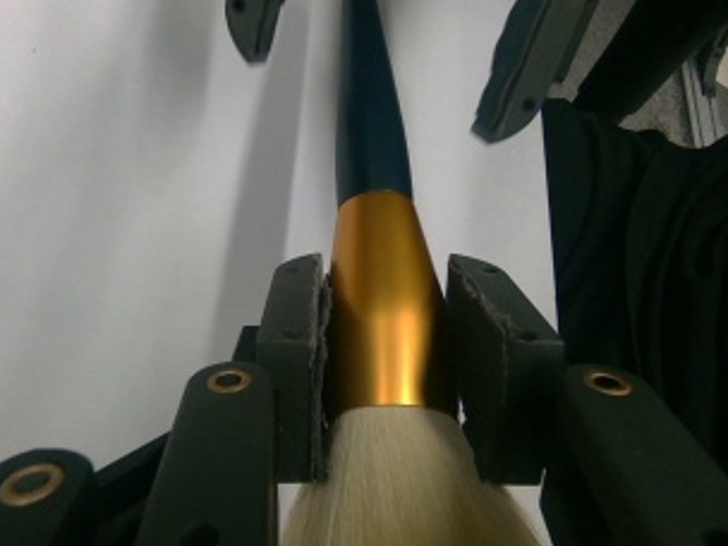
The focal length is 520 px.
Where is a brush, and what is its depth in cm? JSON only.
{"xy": [405, 499], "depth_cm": 6.0}
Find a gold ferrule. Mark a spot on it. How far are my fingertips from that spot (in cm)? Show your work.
Where the fingertips would meet: pixel (384, 300), depth ≈ 11.4 cm
Gold ferrule: pixel (386, 369), depth ≈ 7.3 cm
Forward = object depth − fingertip depth = 7.3 − 11.4 = -4.1 cm
Right of the fingertips ≈ -0.3 cm
Down from the fingertips ≈ 0.7 cm
Straight-line distance = √(forward² + right² + down²) = √((-4.1)² + (-0.3)² + 0.7²) = 4.2 cm
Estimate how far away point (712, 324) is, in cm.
28.3
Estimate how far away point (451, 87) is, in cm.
20.6
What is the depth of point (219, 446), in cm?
5.6
